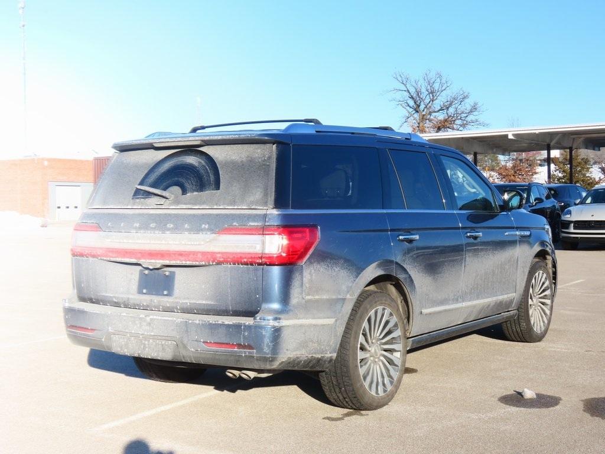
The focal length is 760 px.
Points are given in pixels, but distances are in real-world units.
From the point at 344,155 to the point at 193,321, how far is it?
1.65 meters

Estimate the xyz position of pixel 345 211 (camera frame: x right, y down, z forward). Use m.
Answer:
(0.29, -0.10, 5.23)

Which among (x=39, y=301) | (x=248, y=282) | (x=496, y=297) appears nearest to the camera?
(x=248, y=282)

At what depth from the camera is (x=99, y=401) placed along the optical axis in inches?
227

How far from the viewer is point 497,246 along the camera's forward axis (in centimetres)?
701

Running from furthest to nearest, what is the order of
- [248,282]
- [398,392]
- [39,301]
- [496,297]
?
1. [39,301]
2. [496,297]
3. [398,392]
4. [248,282]

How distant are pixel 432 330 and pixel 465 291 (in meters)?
0.54

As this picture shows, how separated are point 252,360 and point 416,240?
5.79 feet

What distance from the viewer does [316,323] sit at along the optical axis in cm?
485

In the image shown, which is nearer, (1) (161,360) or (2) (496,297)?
(1) (161,360)

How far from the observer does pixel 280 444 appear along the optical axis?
4.68 m

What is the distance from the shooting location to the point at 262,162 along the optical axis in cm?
496

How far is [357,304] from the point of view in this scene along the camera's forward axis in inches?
204

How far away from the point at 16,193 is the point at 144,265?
61538 mm

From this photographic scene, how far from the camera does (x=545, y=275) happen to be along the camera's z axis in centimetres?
795

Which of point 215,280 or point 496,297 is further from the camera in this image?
point 496,297

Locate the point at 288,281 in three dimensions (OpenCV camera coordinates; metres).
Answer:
(-0.09, 0.34, 4.70)

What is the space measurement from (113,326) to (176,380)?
1306 mm

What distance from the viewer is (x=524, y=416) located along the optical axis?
5.24 metres

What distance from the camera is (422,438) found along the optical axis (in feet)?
15.6

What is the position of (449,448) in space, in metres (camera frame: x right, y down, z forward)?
(0.88, 1.33, 4.57)

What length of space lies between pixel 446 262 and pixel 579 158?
50408mm

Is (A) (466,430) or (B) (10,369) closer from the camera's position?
(A) (466,430)
